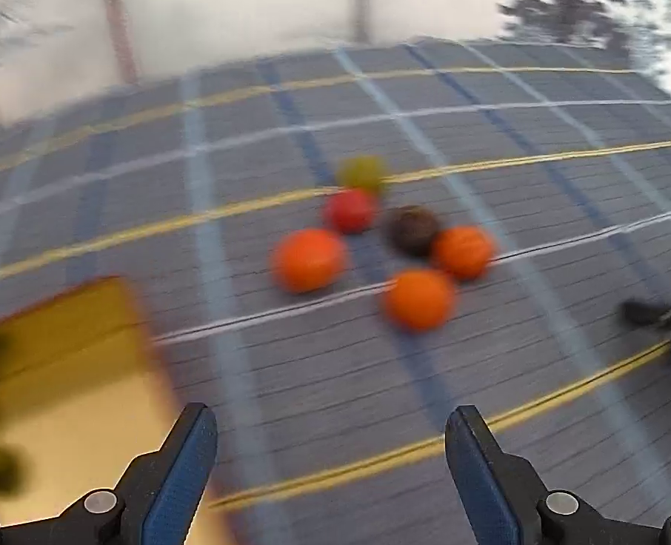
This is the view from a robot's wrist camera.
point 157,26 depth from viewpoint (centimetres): 77
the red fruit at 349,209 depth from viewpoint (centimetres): 32
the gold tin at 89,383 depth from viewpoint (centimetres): 25
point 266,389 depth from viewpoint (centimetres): 25
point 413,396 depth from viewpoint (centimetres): 24
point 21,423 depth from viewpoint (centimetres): 22
